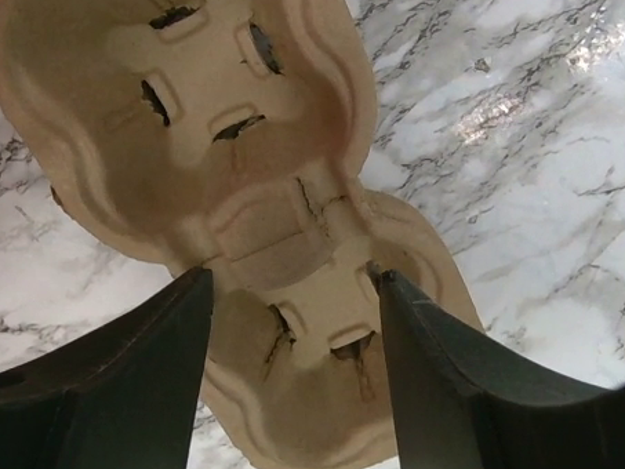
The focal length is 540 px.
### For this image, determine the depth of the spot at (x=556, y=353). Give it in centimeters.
approx. 28.3 cm

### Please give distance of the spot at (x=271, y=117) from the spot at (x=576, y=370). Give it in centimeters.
approx. 21.2 cm

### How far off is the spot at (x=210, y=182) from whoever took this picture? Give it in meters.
approx. 0.191 m

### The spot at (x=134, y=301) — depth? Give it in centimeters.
approx. 26.2 cm

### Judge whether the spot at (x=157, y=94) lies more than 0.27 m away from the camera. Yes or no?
no

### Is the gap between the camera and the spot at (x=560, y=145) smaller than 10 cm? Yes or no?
no

